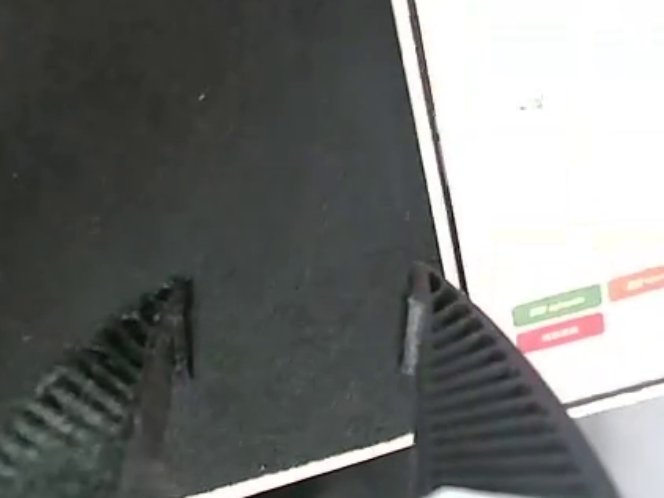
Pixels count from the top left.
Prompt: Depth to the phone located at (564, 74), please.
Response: Close to 171 mm.

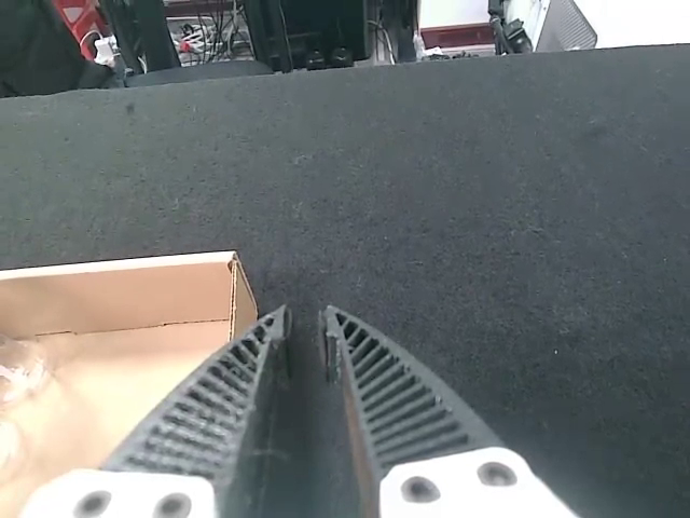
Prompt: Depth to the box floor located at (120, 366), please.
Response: Close to 248 mm.

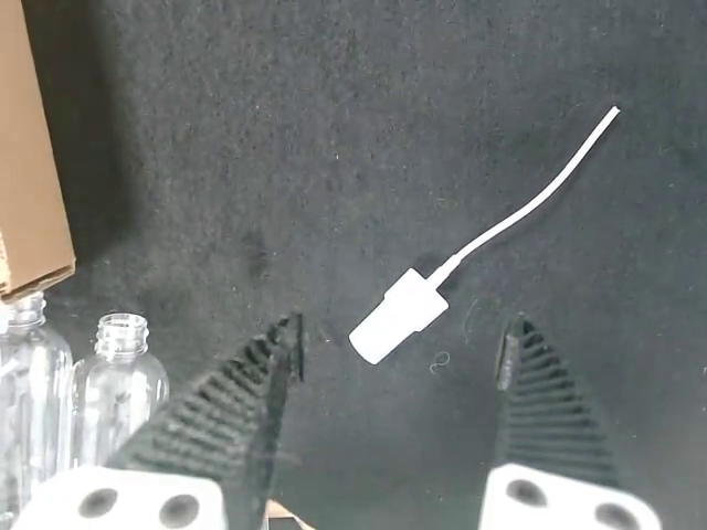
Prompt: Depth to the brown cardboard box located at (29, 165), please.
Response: Close to 190 mm.

